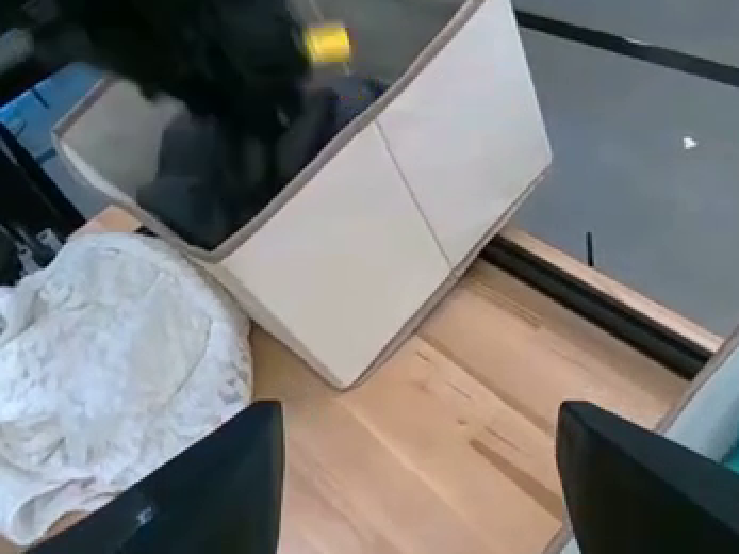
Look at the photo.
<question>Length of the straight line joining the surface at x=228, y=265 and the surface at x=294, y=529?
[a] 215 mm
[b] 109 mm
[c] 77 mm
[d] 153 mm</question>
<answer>a</answer>
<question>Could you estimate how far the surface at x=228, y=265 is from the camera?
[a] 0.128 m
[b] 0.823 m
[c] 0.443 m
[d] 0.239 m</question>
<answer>c</answer>
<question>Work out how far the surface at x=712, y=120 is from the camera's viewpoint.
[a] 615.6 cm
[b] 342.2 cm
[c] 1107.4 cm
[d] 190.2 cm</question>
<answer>d</answer>
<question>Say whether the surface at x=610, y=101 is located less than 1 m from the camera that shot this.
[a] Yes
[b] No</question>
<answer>b</answer>
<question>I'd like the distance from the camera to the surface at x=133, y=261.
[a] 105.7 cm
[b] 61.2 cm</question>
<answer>b</answer>
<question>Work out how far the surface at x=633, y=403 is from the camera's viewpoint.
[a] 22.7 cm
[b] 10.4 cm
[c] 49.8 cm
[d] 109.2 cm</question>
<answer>c</answer>
